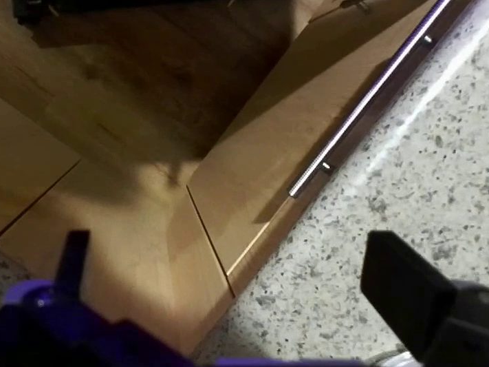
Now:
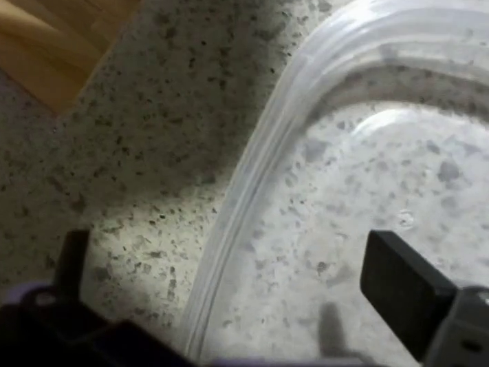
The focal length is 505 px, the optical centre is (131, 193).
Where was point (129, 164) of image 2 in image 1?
out of view
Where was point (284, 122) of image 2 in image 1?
out of view
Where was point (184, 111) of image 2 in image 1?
out of view
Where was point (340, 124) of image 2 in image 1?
out of view
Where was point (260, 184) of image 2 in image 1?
out of view
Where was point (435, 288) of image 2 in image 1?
on the gripper
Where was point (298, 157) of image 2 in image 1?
out of view
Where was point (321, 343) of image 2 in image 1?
out of view
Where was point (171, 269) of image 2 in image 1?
out of view
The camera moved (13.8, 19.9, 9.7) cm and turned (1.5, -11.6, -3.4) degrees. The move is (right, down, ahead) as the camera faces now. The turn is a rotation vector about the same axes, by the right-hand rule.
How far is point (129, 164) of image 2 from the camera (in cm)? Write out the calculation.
Match in image 1: out of view, so can't triangulate
Estimated depth ≈ 27.0 cm
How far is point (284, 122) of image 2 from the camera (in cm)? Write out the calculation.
Match in image 1: out of view, so can't triangulate
Estimated depth ≈ 24.5 cm
